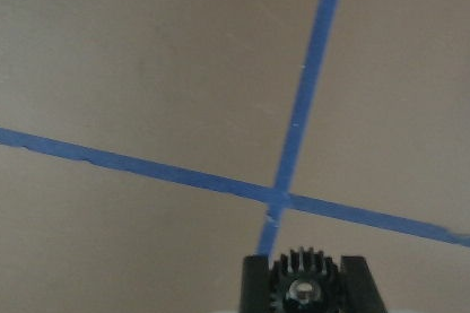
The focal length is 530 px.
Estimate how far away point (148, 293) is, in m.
0.334
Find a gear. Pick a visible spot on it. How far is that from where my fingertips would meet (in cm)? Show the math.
Where the fingertips would meet: at (304, 289), depth ~ 16.0 cm
Gear: at (304, 278), depth ~ 14.3 cm
Ahead = object depth - fingertip depth = 14.3 - 16.0 = -1.7 cm
Right of the fingertips ~ -0.1 cm
Down from the fingertips ~ -0.9 cm
Total distance = sqrt(ahead**2 + right**2 + down**2) = sqrt((-1.7)**2 + (-0.1)**2 + (-0.9)**2) = 1.9 cm
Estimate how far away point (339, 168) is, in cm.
31.3
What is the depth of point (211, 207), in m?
0.319
